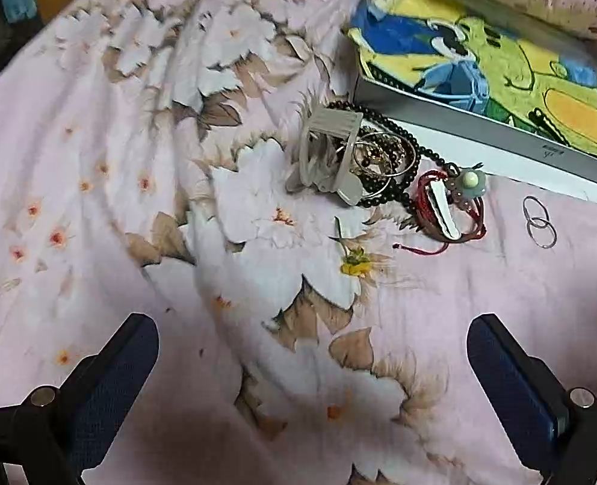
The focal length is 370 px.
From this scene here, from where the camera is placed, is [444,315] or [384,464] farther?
[444,315]

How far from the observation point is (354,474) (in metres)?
0.158

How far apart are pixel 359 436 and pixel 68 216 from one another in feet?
0.693

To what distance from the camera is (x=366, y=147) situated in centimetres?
26.0

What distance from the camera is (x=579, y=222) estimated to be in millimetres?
253

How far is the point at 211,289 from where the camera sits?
19.1 centimetres

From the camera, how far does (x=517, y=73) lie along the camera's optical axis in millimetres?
336

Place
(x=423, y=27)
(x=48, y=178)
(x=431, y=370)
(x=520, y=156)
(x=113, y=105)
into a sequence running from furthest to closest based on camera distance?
(x=423, y=27) > (x=520, y=156) > (x=113, y=105) > (x=48, y=178) > (x=431, y=370)

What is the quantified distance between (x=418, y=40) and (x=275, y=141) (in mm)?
223

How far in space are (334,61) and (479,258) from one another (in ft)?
0.677

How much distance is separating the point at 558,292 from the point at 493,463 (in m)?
0.132

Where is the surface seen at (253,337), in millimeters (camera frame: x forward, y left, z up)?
(181, 23, -48)

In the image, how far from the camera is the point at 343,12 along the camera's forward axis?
34.4 centimetres

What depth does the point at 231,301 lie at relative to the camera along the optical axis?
18.9cm

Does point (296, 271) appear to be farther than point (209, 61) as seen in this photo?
No

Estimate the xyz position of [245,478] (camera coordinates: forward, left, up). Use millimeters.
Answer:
(151, 26, -114)

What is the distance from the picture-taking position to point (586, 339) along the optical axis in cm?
20.2

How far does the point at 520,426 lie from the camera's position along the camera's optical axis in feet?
0.227

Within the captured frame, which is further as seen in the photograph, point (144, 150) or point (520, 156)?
point (520, 156)

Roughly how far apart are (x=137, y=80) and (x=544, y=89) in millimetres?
423

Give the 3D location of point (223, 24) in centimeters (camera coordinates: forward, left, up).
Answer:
(32.0, 7.8, 21.8)

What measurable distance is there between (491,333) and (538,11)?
0.439m

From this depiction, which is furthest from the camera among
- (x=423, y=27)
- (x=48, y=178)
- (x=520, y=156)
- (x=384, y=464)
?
(x=423, y=27)
